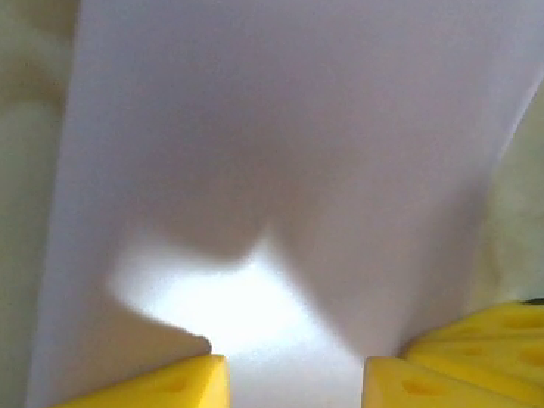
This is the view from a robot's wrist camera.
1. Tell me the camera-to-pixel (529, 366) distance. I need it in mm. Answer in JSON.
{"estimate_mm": 110}
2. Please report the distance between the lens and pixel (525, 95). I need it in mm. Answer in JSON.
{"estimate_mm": 127}
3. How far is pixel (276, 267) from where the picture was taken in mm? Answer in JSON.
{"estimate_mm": 103}
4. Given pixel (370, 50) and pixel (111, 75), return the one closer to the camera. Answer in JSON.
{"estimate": "pixel (111, 75)"}
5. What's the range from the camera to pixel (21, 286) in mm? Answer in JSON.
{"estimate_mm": 82}
